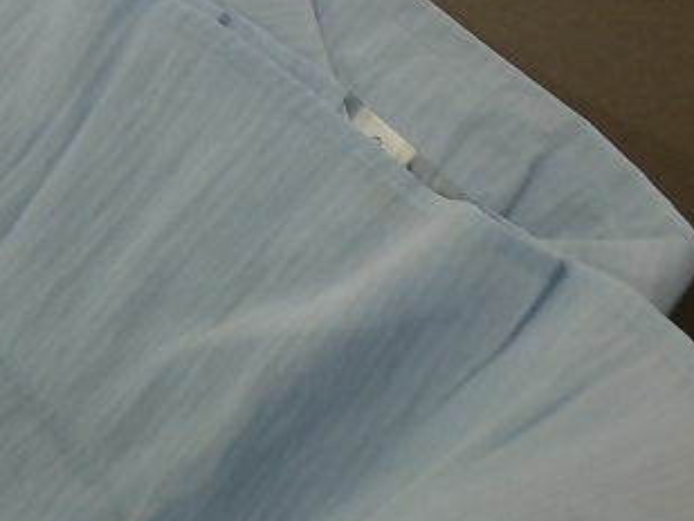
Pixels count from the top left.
From where this photo was taken, how far away is the spot at (407, 414)?
327 mm.

How far into the scene is the spot at (578, 16), counting from the camera?
336 mm.

What's the z-distance of the spot at (286, 93) from the camera?
353 mm.

What's the camera's distance to the spot at (241, 133)?
356 mm.

Could you check if the spot at (151, 227) is closer to the camera than 800 mm?
Yes.

